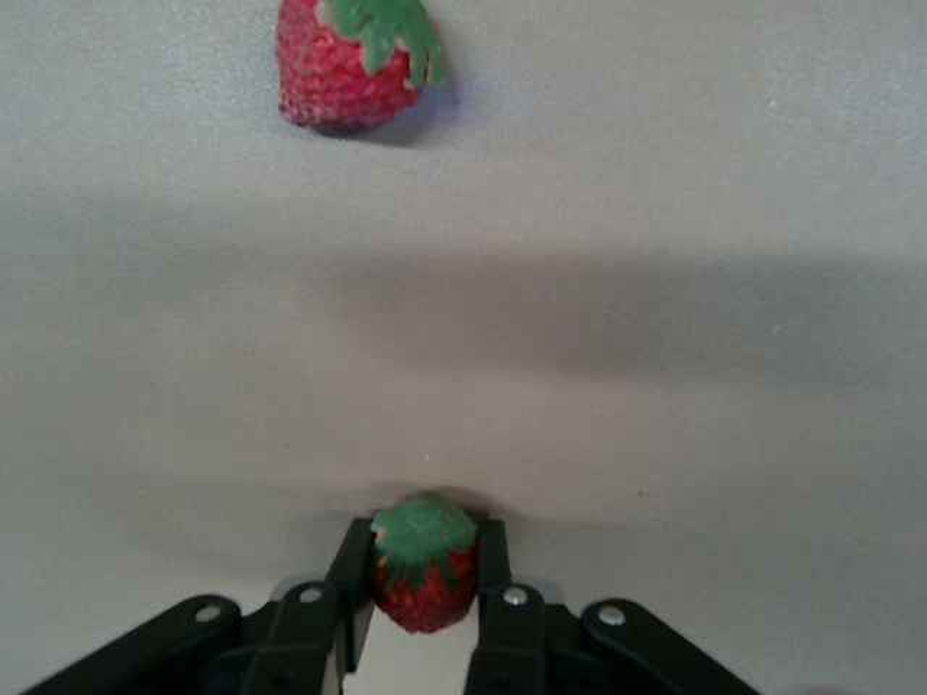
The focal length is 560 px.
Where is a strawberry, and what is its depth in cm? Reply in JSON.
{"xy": [355, 58], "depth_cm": 10.3}
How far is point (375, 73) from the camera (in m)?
0.105
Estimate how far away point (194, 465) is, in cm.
15.9
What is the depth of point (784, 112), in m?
0.122
